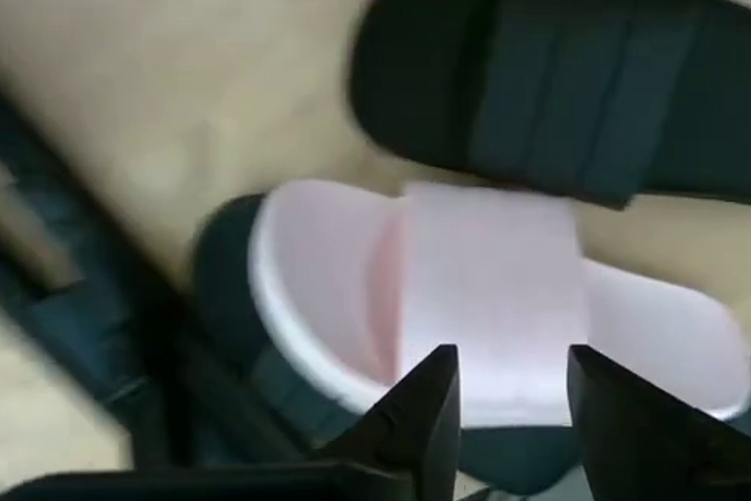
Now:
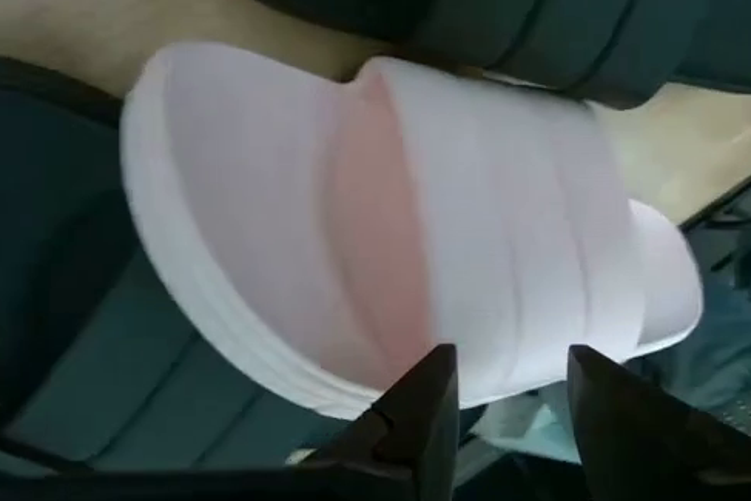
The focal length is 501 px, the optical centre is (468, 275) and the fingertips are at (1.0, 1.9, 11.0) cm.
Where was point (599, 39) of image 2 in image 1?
[579, 154]
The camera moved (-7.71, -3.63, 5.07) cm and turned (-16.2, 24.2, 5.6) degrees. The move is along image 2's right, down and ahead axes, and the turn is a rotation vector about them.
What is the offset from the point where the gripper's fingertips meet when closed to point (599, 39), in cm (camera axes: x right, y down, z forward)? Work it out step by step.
In image 1: (579, 154)
Lens distortion: small
Without the rotation = (579, 154) rotated by (16.2, -24.2, -5.6) degrees = (342, -15)
Disparity in x = 342 - 599 = -257 px
Pixels from centre = 342 - 468 = -126 px
Depth = (focal length * move right - pixels from centre * move ahead) / disparity = (501 * (-7.71) - (-126) * 5.07) / (-257) = (-3862.71 - (-638.82)) / (-257) = -3223.89 / (-257) = 12.5 cm
Right of the camera = (x - centre x) * depth / focal length = (599 - 468) * 12.5 / 501 = 3.3 cm
Down from the camera = (y - centre y) * depth / focal length = (39 - 275) * 12.5 / 501 = -5.9 cm
Offset = (right, down, depth) - fingertips = (3.3, -5.9, 12.5) - (1.0, 1.9, 11.0) = (2.3, -7.8, 1.5) cm
Would closing now pinch that exact spot? no
